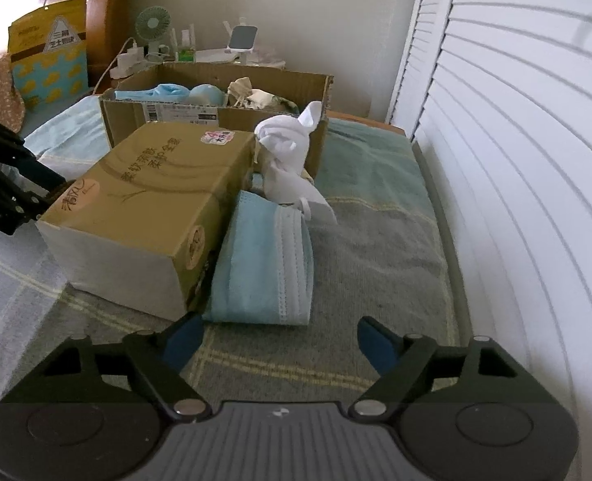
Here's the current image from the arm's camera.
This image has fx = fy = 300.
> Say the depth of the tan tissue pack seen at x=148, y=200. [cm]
It's about 14.4 centimeters away.
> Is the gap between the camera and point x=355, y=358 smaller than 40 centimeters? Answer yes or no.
yes
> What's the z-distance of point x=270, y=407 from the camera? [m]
Close to 0.055 meters.
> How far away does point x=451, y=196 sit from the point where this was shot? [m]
0.280 meters from the camera.
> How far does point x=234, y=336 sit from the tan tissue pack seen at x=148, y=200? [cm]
My estimate is 8.6 centimeters.
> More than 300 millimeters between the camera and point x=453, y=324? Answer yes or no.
no
